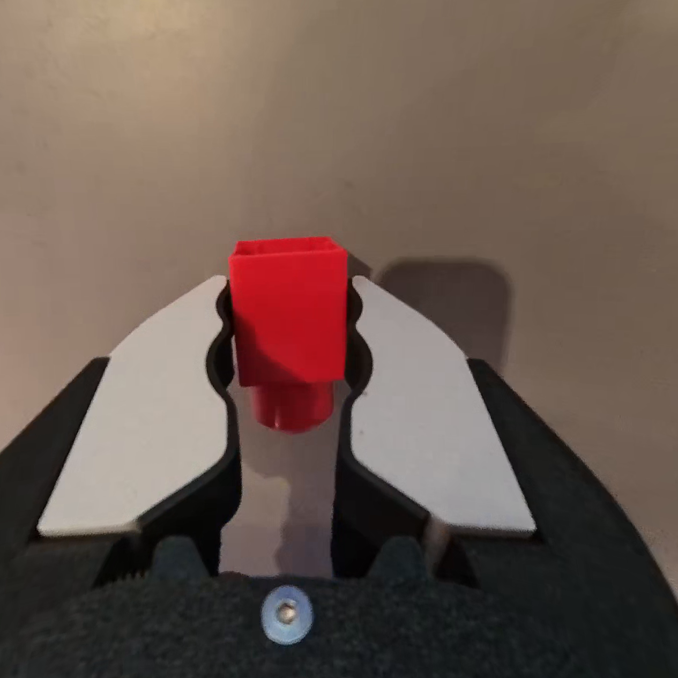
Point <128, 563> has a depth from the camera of 6.2 cm.
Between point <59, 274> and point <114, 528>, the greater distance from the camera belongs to point <59, 274>.
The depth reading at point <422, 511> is 6.7 cm.
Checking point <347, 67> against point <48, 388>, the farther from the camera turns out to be point <48, 388>.
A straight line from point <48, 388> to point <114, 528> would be 14.0 cm long.
